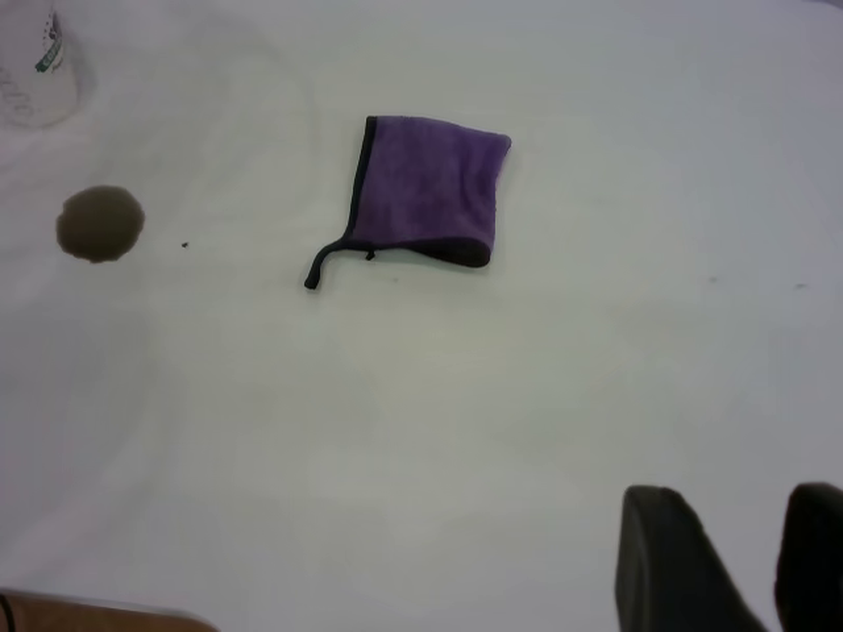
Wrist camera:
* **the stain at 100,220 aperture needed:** 5.8 cm
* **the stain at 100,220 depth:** 57.4 cm
